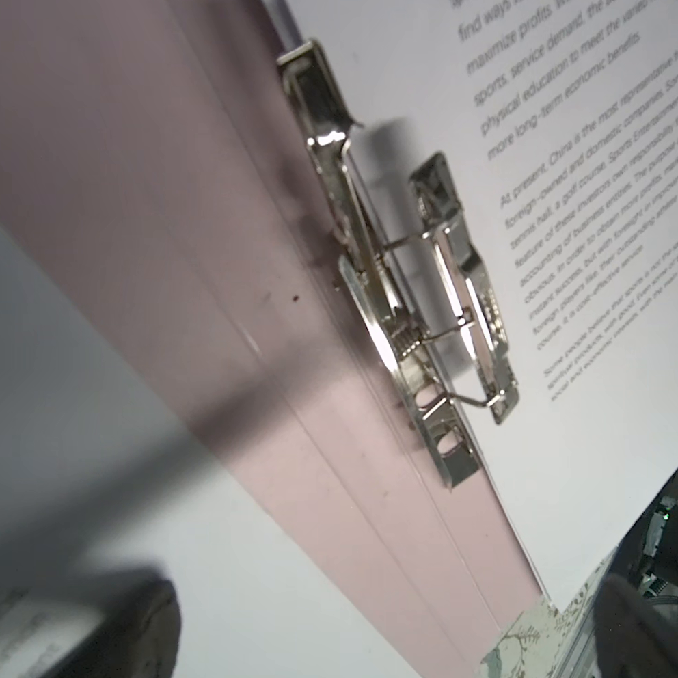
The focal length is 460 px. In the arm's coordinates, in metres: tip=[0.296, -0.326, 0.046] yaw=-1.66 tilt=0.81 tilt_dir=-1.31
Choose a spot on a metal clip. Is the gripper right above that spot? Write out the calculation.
Metal clip: pixel (372, 273)
Spot straight below the gripper: (288, 537)
Error right in the image ≈ 0.015 m
Error up in the image ≈ 0.063 m
Image right, in the arm's axes = (cos(yaw), sin(yaw)) = (cos(-1.66), sin(-1.66)) = (-0.089, -0.996)
Image up, in the arm's axes = (-sin(yaw), cos(yaw)) = (0.996, -0.089)
Move = error right * image right + error up * image up = 0.015 * (-0.089, -0.996) + 0.063 * (0.996, -0.089) = (0.061, -0.021) m
New position = tip + move = (0.296, -0.326) + (0.061, -0.021) = (0.357, -0.347) m
Length of the move = sqrt(0.061^2 + (-0.021)^2) = 0.065 m
Lined up (within 0.02 m)? 0.065 >= 0.02, so no
